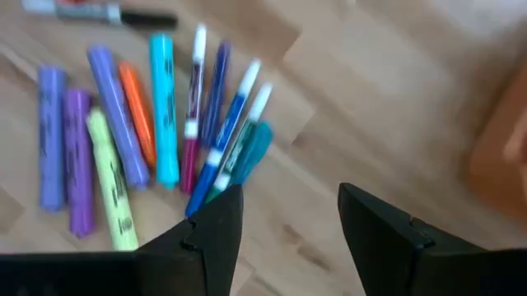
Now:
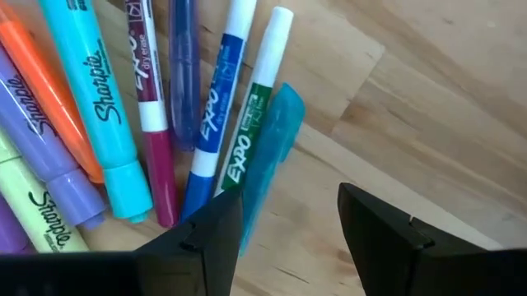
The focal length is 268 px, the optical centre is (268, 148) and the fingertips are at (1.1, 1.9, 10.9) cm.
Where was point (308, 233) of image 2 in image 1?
[269, 212]
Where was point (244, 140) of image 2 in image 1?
[238, 148]
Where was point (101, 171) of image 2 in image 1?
[155, 156]
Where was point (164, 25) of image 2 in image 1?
[206, 85]
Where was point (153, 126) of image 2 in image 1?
[190, 134]
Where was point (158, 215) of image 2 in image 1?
[181, 185]
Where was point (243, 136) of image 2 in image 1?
[237, 145]
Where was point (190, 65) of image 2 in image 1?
[216, 105]
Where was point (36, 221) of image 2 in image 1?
[109, 181]
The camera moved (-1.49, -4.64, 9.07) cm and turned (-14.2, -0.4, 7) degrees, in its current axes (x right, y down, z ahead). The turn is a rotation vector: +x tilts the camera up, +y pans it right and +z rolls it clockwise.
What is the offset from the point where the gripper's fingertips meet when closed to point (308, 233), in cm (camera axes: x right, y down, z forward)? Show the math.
In image 1: (269, 212)
Lens distortion: small
With the camera's turn undone = (269, 212) rotated by (14.2, 0.4, -7) degrees = (274, 144)
Shift in y = 144 - 233 = -89 px
Pixels from centre = 144 - 148 = -4 px
Depth = (focal length * move down - pixels from centre * move ahead) / shift = (268 * (-4.64) - (-4) * 9.07) / (-89) = (-1243.52 - (-36.28)) / (-89) = -1207.24 / (-89) = 13.6 cm
Right of the camera = (x - centre x) * depth / focal length = (308 - 268) * 13.6 / 268 = 2.0 cm
Down from the camera = (y - centre y) * depth / focal length = (233 - 148) * 13.6 / 268 = 4.3 cm
From the fingertips = (right, down, depth) - fingertips = (2.0, 4.3, 13.6) - (1.1, 1.9, 10.9) = (0.9, 2.4, 2.7) cm
Would the fingertips close on that exact spot? no
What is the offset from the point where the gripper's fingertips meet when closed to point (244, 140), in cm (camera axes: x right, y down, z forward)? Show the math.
In image 1: (238, 148)
Lens distortion: small
With the camera's turn undone = (238, 148) rotated by (14.2, 0.4, -7) degrees = (235, 84)
Shift in y = 84 - 140 = -56 px
Pixels from centre = 84 - 148 = -64 px
Depth = (focal length * move down - pixels from centre * move ahead) / shift = (268 * (-4.64) - (-64) * 9.07) / (-56) = (-1243.52 - (-580.48)) / (-56) = -663.04 / (-56) = 11.8 cm
Right of the camera = (x - centre x) * depth / focal length = (244 - 268) * 11.8 / 268 = -1.1 cm
Down from the camera = (y - centre y) * depth / focal length = (140 - 148) * 11.8 / 268 = -0.4 cm
From the fingertips = (right, down, depth) - fingertips = (-1.1, -0.4, 11.8) - (1.1, 1.9, 10.9) = (-2.2, -2.3, 0.9) cm
Would the fingertips close on that exact spot? no
